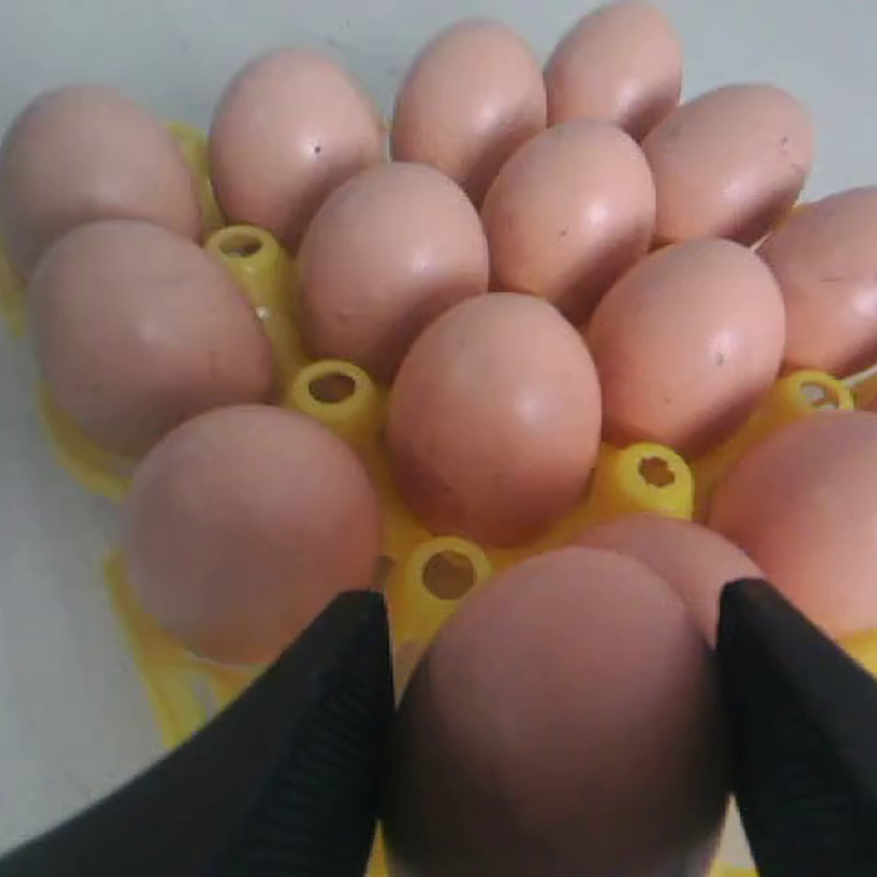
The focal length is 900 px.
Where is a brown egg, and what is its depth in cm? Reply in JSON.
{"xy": [556, 748], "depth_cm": 9.3}
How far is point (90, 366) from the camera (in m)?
0.16
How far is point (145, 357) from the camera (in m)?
0.16
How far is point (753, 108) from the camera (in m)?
0.23
